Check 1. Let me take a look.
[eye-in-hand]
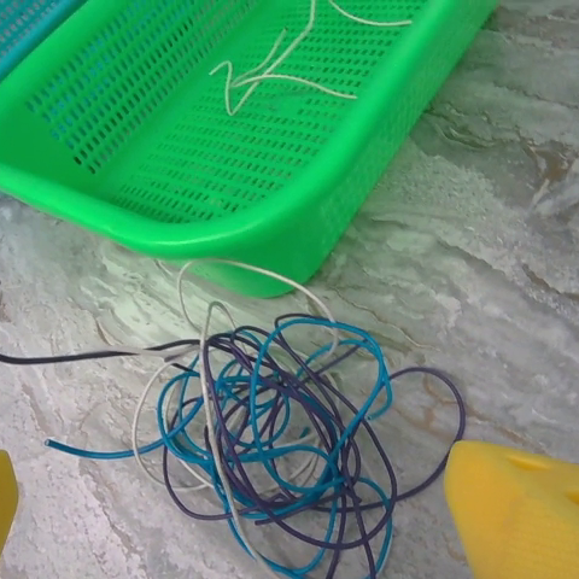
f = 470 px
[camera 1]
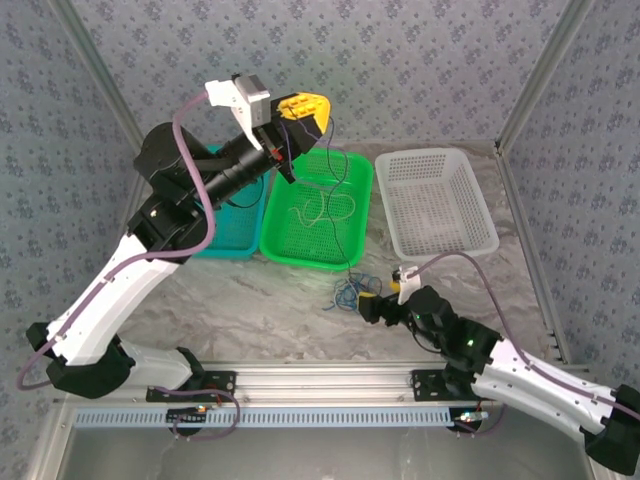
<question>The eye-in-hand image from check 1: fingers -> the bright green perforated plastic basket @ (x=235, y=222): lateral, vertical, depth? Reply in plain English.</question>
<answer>To get to the bright green perforated plastic basket @ (x=235, y=222): 0.3 centimetres right, 2.2 centimetres up and 9.3 centimetres forward.</answer>
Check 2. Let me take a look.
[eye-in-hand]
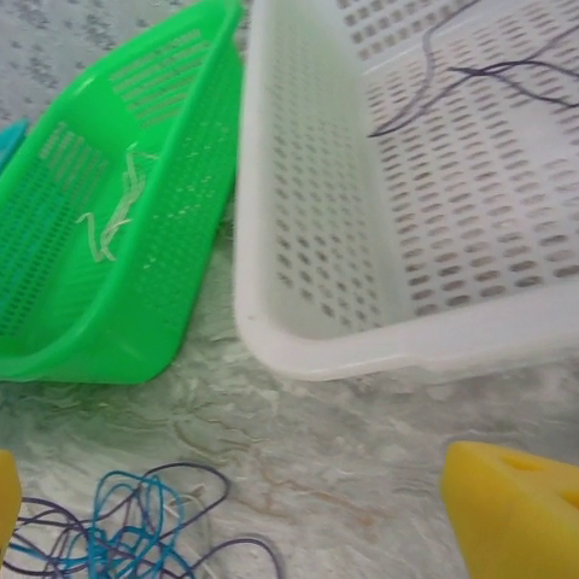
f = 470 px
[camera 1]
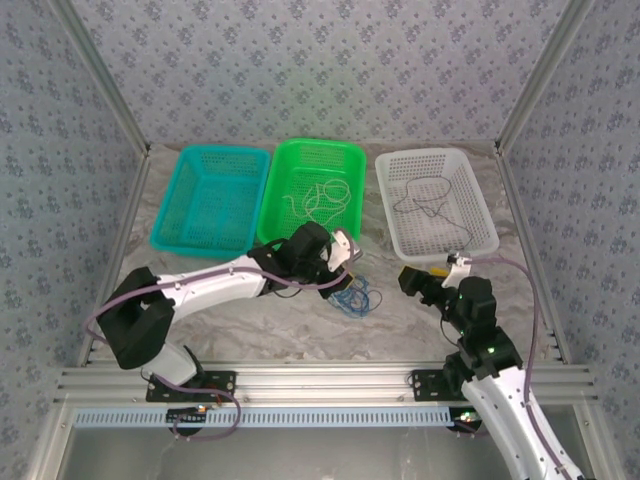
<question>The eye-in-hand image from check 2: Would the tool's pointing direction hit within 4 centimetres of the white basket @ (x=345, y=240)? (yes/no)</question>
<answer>No.</answer>
